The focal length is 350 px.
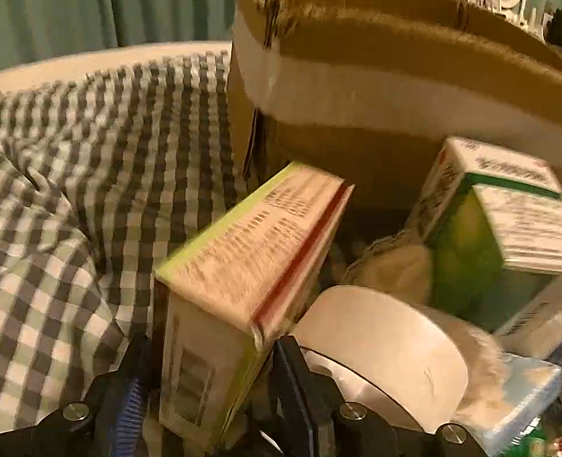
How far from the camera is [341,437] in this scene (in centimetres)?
7.0

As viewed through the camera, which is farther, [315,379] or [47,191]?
[47,191]

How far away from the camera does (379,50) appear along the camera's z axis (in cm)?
12.7

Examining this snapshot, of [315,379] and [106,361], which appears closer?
[315,379]

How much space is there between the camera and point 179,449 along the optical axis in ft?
0.415

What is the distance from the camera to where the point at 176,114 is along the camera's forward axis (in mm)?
309

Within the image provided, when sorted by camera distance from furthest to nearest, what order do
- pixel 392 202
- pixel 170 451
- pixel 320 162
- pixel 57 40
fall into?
pixel 57 40, pixel 392 202, pixel 320 162, pixel 170 451

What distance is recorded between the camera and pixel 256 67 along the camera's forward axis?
15.7 cm

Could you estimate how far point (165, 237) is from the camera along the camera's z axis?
0.204 meters

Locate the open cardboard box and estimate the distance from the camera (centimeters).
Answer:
[398,91], 14.1 centimeters

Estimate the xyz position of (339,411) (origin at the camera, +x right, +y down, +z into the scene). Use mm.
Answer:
(15, 43, 76)

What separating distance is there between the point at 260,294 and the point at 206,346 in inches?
0.76

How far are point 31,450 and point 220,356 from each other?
0.170ft

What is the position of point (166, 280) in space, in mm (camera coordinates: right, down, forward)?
(-27, 12, 80)

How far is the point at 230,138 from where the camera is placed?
295mm

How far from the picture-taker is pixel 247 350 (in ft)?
0.263

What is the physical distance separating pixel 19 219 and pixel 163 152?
12.9cm

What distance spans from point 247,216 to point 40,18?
1464 mm
